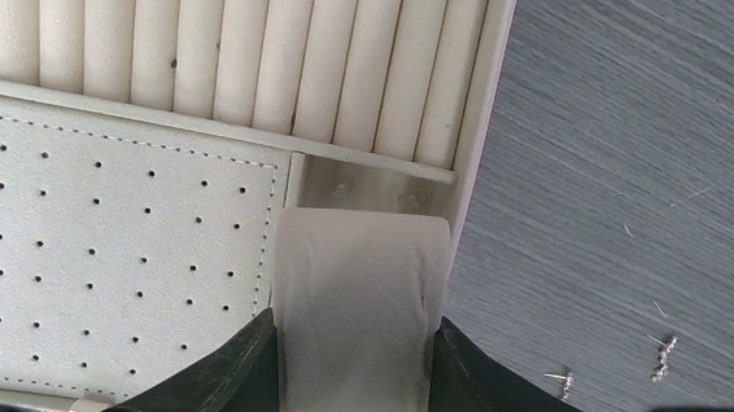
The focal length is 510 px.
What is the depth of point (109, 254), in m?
0.164
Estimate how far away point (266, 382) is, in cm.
11.7
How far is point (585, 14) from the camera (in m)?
0.219
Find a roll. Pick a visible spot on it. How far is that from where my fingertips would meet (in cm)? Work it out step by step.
Where the fingertips would meet: pixel (354, 326), depth ≈ 14.9 cm
Roll: pixel (189, 96), depth ≈ 15.9 cm
Forward = object depth - fingertip depth = 15.9 - 14.9 = 1.0 cm
Right of the fingertips ≈ -5.2 cm
Down from the fingertips ≈ -7.1 cm
Distance = √(forward² + right² + down²) = √(1.0² + (-5.2)² + (-7.1)²) = 8.9 cm
